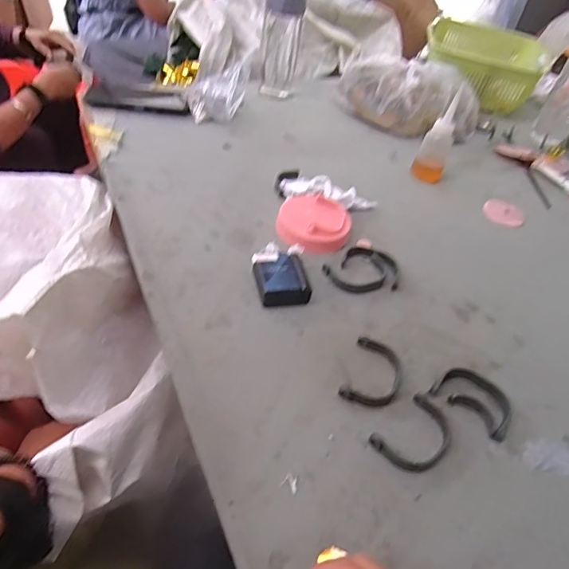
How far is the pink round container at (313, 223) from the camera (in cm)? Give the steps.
Opposite edges: (275, 223), (351, 223)
Actual size: about 9.9 cm
Size in pixels = 351 - 275 = 76 px
Focal length: about 470 px
Depth = focal length * actual size / size in pixels = 470 * 9.9 / 76 = 61.2 cm
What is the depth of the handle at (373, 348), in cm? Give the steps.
Opposite edges: (385, 345), (362, 405)
Actual size: about 6.4 cm
Size in pixels = sqrt((385 - 362)^2 + (405 - 345)^2) = 64 px
Depth = focal length * actual size / size in pixels = 470 * 6.4 / 64 = 47.0 cm
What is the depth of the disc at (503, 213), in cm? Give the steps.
Opposite edges: (482, 207), (524, 220)
Actual size: about 6.8 cm
Size in pixels = sqrt((524 - 482)^2 + (220 - 207)^2) = 44 px
Depth = focal length * actual size / size in pixels = 470 * 6.8 / 44 = 72.6 cm
